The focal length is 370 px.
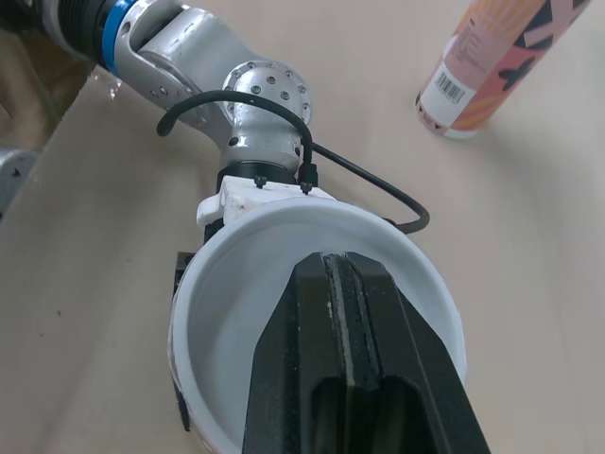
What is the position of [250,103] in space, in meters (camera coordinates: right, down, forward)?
(-0.029, -0.069, 0.199)

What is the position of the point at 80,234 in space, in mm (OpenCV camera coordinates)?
(-136, 2, 223)

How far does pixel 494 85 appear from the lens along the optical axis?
0.273 meters

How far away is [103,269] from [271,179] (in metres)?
0.114

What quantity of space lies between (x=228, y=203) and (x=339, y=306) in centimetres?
9.2

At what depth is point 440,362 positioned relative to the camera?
0.061 m

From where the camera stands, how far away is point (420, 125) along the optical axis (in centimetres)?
32.4

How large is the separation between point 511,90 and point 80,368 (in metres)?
0.344

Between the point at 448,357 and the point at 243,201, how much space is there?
9.0cm

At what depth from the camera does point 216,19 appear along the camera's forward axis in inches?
8.83

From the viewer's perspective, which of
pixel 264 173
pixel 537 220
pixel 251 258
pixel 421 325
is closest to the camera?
pixel 421 325

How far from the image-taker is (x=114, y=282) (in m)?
0.214

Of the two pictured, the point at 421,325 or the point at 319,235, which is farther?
the point at 319,235

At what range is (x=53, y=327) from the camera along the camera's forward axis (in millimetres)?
197

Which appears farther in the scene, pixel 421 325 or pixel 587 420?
pixel 587 420

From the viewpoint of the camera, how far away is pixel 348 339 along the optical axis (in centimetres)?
6.1

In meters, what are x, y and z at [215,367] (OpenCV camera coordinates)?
(-0.021, 0.032, 0.087)

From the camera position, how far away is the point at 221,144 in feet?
0.740

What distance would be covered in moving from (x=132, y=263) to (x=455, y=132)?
0.275 m

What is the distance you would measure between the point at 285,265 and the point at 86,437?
156mm

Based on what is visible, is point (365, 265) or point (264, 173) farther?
point (264, 173)

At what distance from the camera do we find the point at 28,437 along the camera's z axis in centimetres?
17.4

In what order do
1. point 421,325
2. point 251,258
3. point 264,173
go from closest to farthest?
point 421,325 → point 251,258 → point 264,173
